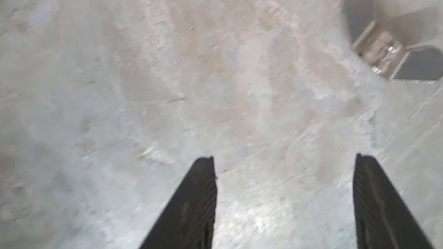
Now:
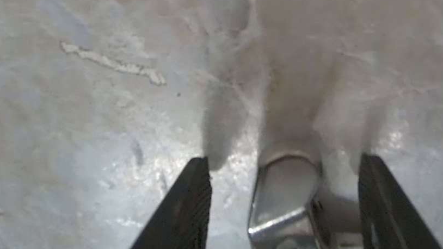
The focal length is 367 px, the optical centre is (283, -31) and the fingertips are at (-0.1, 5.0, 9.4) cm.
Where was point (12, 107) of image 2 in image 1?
[204, 18]
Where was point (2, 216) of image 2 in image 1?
[184, 100]
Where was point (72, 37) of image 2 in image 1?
out of view
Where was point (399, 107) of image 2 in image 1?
[421, 1]
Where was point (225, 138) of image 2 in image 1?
[329, 28]
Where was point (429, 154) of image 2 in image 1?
[438, 29]
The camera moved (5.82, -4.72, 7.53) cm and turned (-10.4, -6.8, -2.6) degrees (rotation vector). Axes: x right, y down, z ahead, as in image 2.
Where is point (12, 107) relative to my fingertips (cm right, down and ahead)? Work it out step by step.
In image 1: (204, 18)
Lens distortion: small
With the camera's turn undone = (204, 18) rotated by (10.4, 6.8, 2.6) degrees = (249, -52)
Disparity in x = 249 - 12 = 237 px
Pixels from centre = 249 - 283 = -34 px
Depth = (focal length * move right - pixels from centre * move ahead) / disparity = (367 * 5.82 - (-34) * 7.53) / 237 = (2135.94 - (-256.02)) / 237 = 2391.96 / 237 = 10.1 cm
Right of the camera ~ -7.4 cm
Down from the camera ~ 3.5 cm
Offset = (right, down, depth) - fingertips = (-7.4, 3.5, 10.1) - (-0.1, 5.0, 9.4) = (-7.3, -1.5, 0.7) cm
Between the fingers? no
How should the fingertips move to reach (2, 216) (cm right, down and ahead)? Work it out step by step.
In image 1: (184, 100)
Lens distortion: small
With the camera's turn undone = (184, 100) rotated by (10.4, 6.8, 2.6) degrees = (229, 23)
Disparity in x = 229 - 2 = 227 px
Pixels from centre = 229 - 283 = -54 px
Depth = (focal length * move right - pixels from centre * move ahead) / disparity = (367 * 5.82 - (-54) * 7.53) / 227 = (2135.94 - (-406.62)) / 227 = 2542.56 / 227 = 11.2 cm
Right of the camera ~ -8.6 cm
Down from the camera ~ 7.0 cm
Offset = (right, down, depth) - fingertips = (-8.6, 7.0, 11.2) - (-0.1, 5.0, 9.4) = (-8.5, 2.0, 1.8) cm
Between the fingers? no
